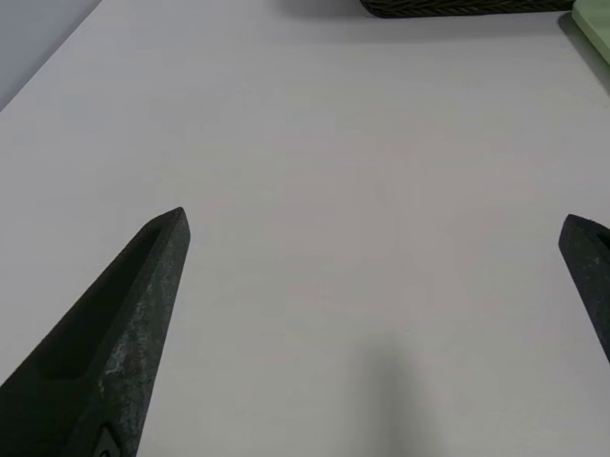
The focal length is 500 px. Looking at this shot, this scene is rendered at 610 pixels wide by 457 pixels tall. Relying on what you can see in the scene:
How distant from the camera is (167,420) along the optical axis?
0.193 metres

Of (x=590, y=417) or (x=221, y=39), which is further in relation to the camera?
(x=221, y=39)

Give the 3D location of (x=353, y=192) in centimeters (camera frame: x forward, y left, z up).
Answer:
(27.5, -2.7, 1.9)

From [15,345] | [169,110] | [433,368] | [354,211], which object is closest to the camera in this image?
[433,368]

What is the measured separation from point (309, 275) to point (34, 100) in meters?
0.266

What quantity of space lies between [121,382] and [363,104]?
28.6cm

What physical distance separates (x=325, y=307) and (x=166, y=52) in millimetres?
288

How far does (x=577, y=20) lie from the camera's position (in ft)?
1.263

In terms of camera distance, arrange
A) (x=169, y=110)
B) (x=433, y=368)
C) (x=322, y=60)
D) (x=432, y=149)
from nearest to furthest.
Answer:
(x=433, y=368) → (x=432, y=149) → (x=169, y=110) → (x=322, y=60)

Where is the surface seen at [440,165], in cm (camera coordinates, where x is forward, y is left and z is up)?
(28.5, -7.9, 3.6)

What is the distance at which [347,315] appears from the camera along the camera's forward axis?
218mm

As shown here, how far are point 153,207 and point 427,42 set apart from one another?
0.828 feet

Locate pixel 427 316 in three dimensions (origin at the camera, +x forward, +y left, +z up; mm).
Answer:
(214, -53, -38)

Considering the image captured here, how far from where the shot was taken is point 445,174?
0.280 metres

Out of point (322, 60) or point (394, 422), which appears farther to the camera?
point (322, 60)

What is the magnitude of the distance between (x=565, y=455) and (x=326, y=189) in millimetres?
169

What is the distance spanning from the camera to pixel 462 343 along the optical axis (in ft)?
0.668

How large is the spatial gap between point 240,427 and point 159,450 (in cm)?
3.0

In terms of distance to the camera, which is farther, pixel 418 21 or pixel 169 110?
pixel 418 21

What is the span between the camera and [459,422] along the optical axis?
18.1 centimetres

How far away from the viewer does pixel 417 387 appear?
0.629ft

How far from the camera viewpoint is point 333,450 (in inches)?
7.02

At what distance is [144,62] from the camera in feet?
1.323
